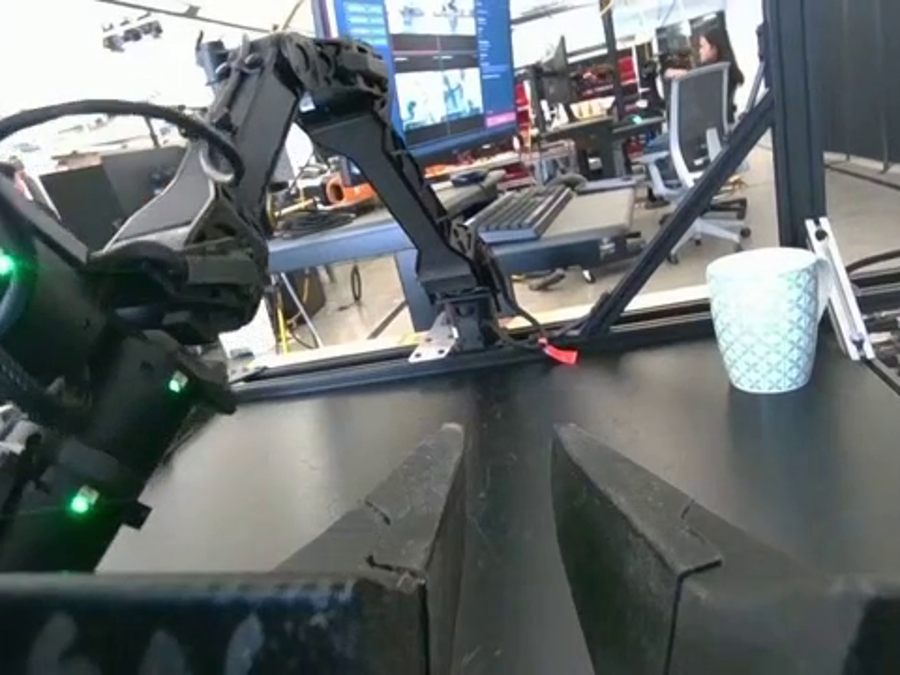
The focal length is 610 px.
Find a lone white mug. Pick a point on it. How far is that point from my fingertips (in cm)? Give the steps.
Where the fingertips would meet: pixel (509, 449), depth ≈ 11.0 cm
Lone white mug: pixel (767, 319), depth ≈ 47.7 cm
Ahead = object depth - fingertip depth = 47.7 - 11.0 = 36.7 cm
Right of the fingertips ≈ 23.8 cm
Down from the fingertips ≈ -3.7 cm
Straight-line distance = √(ahead² + right² + down²) = √(36.7² + 23.8² + (-3.7)²) = 43.9 cm
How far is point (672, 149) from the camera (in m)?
3.393
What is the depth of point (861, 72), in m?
3.882
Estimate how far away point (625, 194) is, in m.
1.260
